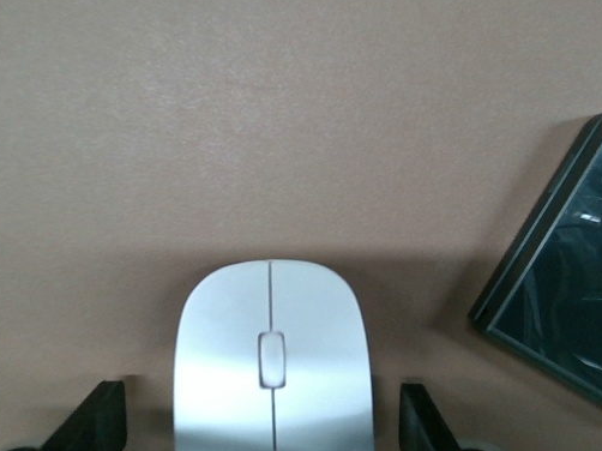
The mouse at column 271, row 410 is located 0.035 m from the end effector's fingertips.
